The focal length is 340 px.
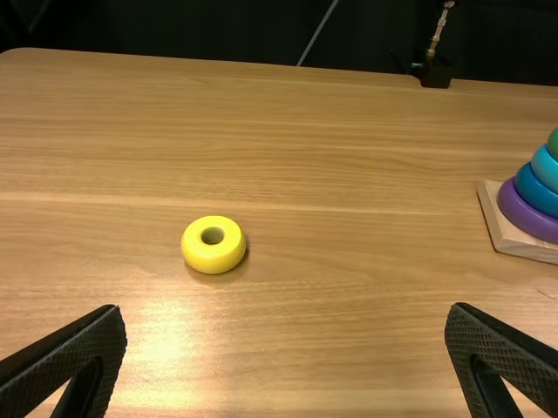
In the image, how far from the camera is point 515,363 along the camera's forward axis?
62 mm

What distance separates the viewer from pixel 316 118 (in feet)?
1.462

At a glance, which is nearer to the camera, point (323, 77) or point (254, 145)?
point (254, 145)

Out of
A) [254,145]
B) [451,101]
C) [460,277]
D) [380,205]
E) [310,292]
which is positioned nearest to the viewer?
[310,292]

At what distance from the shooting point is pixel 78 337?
2.69 inches

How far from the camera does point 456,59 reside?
67.4 cm

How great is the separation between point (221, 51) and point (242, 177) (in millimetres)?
381

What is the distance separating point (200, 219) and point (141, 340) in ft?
0.315

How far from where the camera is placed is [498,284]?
269 millimetres

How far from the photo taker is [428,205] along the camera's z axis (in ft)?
1.094

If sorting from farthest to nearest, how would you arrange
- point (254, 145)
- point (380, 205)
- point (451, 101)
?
1. point (451, 101)
2. point (254, 145)
3. point (380, 205)

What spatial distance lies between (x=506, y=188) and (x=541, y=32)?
546mm

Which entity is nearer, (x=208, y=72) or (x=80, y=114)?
(x=80, y=114)

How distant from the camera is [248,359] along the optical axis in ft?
0.687

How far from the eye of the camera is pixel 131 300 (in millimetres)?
232

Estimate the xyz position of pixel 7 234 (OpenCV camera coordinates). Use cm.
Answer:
(-21.6, 2.2, 26.5)

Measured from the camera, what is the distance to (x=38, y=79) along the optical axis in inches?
18.27

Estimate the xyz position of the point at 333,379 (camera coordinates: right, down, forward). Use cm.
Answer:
(3.1, 10.4, 20.5)

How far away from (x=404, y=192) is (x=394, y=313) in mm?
145

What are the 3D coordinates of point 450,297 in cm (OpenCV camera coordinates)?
(12.7, 6.8, 25.6)

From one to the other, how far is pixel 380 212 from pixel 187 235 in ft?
0.579

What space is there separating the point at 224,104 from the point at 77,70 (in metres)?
0.234

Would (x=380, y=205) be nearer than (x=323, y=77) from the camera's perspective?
Yes
